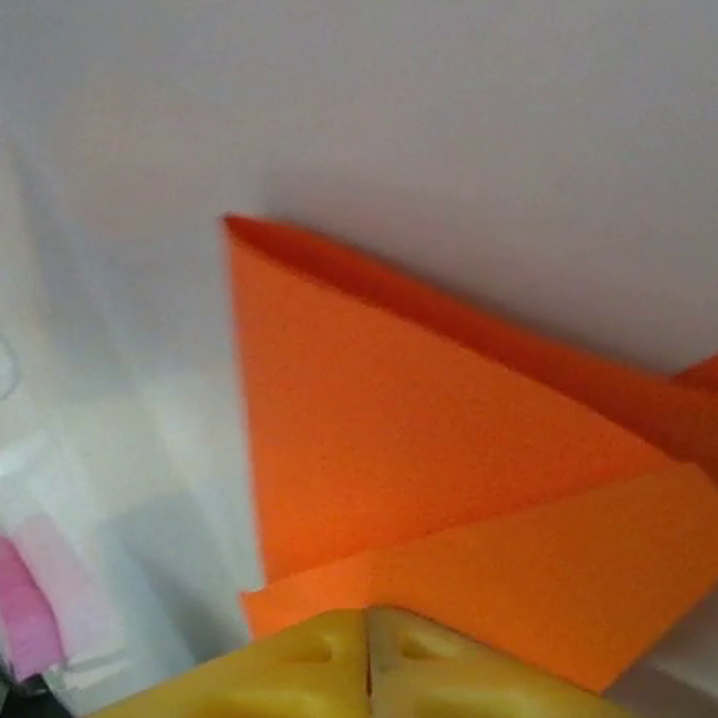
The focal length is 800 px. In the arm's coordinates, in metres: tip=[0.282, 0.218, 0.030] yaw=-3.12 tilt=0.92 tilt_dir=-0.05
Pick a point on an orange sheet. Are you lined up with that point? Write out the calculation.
Orange sheet: pixel (603, 566)
Spot straight below the gripper: (481, 588)
Error right in the image ~ 0.024 m
Error up in the image ~ 0.023 m
Image right, in the arm's axes = (cos(yaw), sin(yaw)) = (cos(-3.12), sin(-3.12)) = (-1.000, -0.022)
Image up, in the arm's axes = (-sin(yaw), cos(yaw)) = (0.022, -1.000)
Move = error right * image right + error up * image up = 0.024 * (-1.000, -0.022) + 0.023 * (0.022, -1.000) = (-0.023, -0.024) m
Target = tip + move = (0.282, 0.218) + (-0.023, -0.024) = (0.259, 0.194) m
Length of the move = sqrt((-0.023)**2 + (-0.024)**2) = 0.033 m
Lined up (within 0.02 m)? 0.033 >= 0.02, so no
